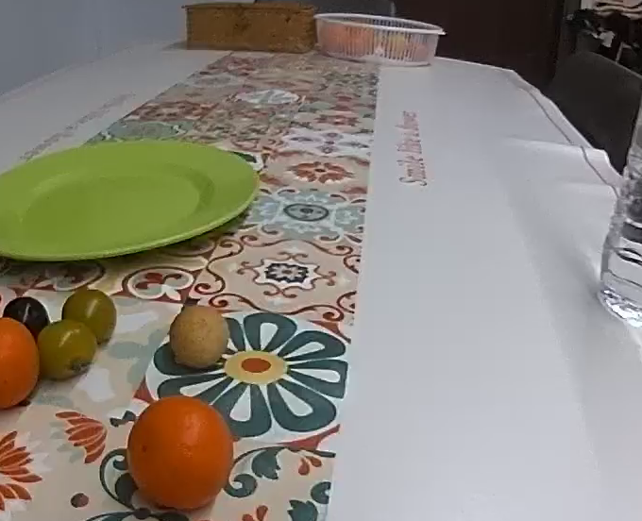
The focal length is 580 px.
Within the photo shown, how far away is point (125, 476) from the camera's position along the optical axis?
0.204m

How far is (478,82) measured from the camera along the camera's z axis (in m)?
1.015

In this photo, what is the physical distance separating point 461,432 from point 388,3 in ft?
4.492

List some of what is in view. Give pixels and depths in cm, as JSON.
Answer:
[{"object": "larger orange", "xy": [179, 453], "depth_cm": 17.9}, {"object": "empty green plate", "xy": [111, 198], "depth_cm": 42.4}]

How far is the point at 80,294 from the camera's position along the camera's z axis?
27.1cm

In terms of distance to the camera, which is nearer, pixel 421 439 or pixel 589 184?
pixel 421 439

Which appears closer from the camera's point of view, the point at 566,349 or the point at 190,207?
the point at 566,349

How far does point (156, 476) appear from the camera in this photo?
0.585 feet

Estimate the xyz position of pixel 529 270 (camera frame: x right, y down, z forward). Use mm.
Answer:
(143, 3, 383)

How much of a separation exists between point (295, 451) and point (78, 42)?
6.698ft

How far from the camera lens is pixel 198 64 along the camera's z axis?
981 mm

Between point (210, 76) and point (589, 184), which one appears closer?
point (589, 184)

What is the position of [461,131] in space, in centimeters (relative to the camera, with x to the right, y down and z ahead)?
(17.0, -15.8, 68.1)

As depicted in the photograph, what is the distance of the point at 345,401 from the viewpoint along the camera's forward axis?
0.836 feet

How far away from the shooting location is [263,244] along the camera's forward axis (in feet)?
1.248

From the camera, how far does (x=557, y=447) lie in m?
0.239

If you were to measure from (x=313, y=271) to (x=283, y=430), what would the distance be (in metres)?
0.136

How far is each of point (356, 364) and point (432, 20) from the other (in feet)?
7.919
